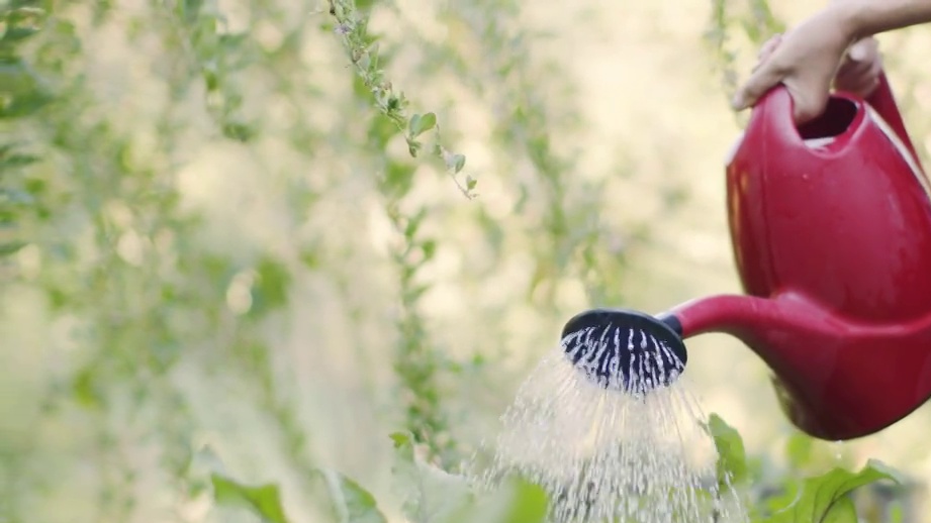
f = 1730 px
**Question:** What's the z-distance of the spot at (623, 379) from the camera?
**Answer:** 1.61m

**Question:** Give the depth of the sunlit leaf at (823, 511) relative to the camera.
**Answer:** 1.88m

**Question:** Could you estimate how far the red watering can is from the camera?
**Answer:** 1.77m

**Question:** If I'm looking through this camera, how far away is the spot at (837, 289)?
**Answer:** 1.76m

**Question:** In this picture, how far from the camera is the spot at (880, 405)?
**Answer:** 1.79m

